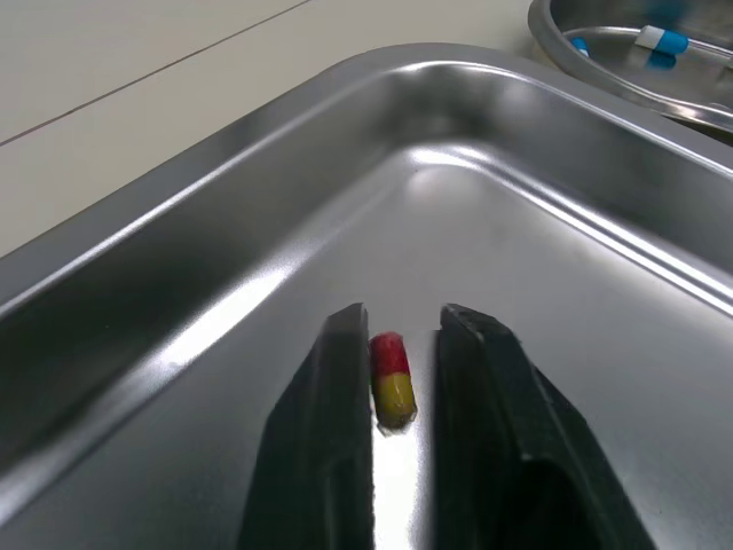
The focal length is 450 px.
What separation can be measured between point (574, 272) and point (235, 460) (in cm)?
9.3

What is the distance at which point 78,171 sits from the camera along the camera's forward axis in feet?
0.420

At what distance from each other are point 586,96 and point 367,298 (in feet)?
0.272

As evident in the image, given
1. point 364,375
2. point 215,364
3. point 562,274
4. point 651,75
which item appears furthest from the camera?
point 651,75

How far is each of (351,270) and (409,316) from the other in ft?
0.062

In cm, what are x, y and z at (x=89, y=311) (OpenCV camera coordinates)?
(-5.3, 0.7, 8.4)

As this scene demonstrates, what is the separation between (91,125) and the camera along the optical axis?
0.141 m

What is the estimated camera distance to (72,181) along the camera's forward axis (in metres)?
0.126

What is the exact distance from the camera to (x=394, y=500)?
0.083m

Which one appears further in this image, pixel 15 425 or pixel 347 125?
pixel 347 125

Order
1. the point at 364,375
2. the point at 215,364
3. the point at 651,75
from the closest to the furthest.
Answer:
the point at 364,375 → the point at 215,364 → the point at 651,75

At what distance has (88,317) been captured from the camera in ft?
0.278

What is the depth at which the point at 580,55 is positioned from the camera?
0.455 ft

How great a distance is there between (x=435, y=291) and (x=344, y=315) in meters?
0.029

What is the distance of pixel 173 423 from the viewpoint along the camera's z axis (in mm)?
89

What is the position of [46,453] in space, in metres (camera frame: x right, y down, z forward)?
(-0.060, 0.033, 0.082)

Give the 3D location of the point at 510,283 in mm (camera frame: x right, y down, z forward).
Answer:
(36, 2, 115)

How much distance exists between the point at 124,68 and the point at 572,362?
0.174 metres

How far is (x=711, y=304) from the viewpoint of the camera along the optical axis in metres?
0.114

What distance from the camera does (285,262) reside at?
0.111 m

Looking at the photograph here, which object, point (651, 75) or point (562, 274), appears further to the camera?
point (651, 75)

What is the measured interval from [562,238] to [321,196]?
0.221 ft

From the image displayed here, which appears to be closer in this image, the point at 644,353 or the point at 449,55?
the point at 644,353
